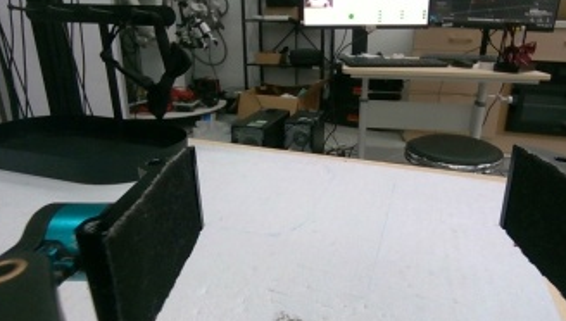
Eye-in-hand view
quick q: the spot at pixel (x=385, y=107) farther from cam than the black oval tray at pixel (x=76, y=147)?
yes

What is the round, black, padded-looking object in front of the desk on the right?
A stool

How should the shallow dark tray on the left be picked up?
Grip it firmly by its raised rim and keep it level as you lift it.

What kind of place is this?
A robotics lab or workshop

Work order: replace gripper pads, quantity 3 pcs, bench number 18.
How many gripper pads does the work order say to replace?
The work order says to replace 3 pcs.

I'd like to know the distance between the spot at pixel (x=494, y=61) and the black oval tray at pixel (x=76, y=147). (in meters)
1.68 m

